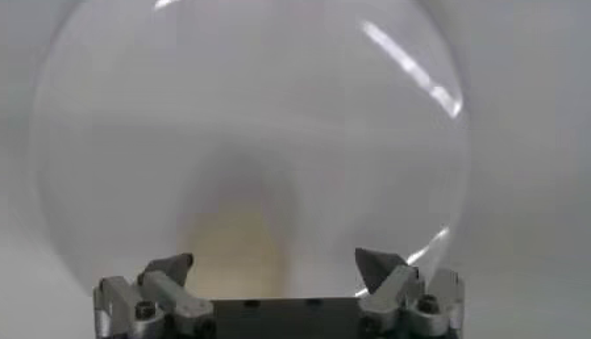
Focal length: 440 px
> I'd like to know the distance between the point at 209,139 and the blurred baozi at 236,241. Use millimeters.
approximately 80 millimeters
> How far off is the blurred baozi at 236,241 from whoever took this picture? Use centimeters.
approximately 32.9 centimeters
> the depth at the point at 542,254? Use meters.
approximately 0.369 meters
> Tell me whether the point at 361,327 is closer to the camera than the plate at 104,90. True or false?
true
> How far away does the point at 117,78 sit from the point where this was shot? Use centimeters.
approximately 31.3 centimeters
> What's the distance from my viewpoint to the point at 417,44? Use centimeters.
approximately 34.2 centimeters
